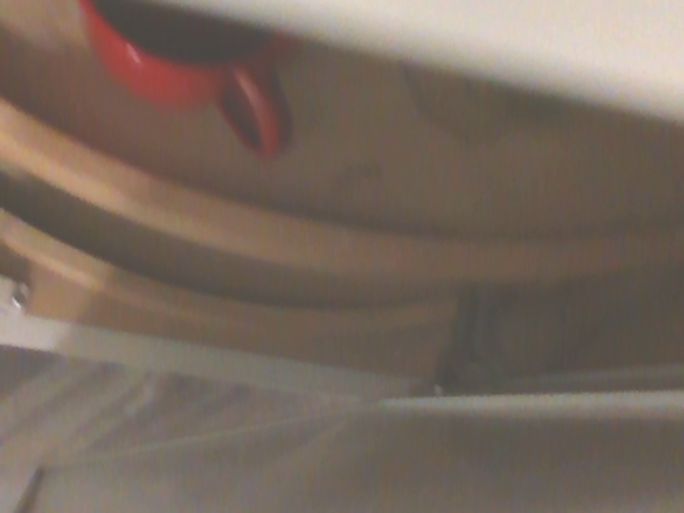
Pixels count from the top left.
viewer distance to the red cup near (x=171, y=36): 473 millimeters.
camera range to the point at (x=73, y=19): 488 millimeters.
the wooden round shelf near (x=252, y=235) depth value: 468 millimeters.
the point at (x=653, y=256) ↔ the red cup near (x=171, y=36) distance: 209 millimeters.
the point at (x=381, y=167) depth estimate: 511 millimeters.
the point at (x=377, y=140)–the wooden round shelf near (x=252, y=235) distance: 75 millimeters.
